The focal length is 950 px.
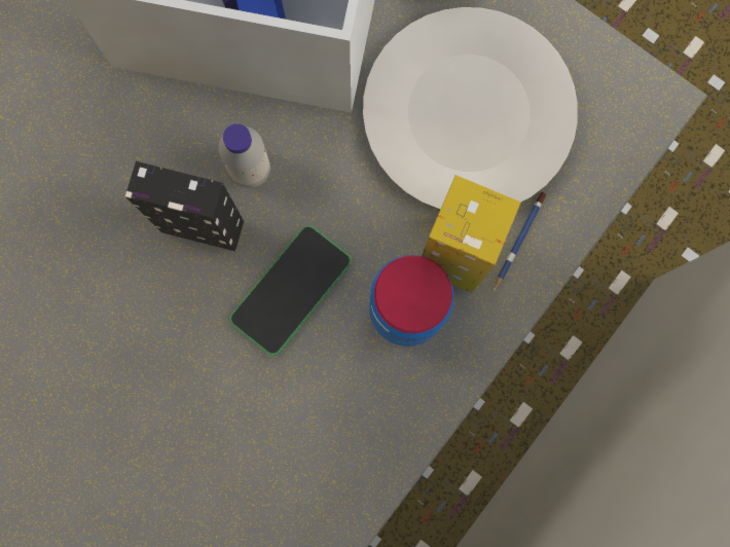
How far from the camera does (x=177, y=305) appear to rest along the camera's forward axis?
1128mm

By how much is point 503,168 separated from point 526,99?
0.093 meters

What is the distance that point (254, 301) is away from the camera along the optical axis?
1.121 meters

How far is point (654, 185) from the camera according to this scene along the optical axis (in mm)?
1934

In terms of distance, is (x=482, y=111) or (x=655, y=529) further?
(x=482, y=111)

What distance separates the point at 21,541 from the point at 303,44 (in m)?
0.641

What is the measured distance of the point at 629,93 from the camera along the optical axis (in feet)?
3.851

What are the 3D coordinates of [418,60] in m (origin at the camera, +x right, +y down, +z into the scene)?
(0.066, -0.261, 1.170)

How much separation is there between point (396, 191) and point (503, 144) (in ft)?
0.466

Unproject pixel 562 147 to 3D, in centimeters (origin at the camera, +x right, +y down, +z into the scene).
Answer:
(23.7, -15.1, 114.4)

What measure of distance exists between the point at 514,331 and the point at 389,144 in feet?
0.881

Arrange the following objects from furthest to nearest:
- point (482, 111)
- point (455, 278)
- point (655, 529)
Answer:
point (482, 111), point (455, 278), point (655, 529)

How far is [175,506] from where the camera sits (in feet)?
3.580

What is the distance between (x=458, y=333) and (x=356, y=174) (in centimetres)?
22.8

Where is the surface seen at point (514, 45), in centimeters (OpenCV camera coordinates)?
(18.3, -27.9, 117.0)

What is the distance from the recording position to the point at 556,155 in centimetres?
114.3

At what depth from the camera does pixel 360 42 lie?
1.092 m

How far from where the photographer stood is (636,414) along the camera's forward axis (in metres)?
1.285

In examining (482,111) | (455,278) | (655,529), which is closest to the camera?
(655,529)

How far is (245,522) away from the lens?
1089 mm

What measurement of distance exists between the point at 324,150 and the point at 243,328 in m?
0.237
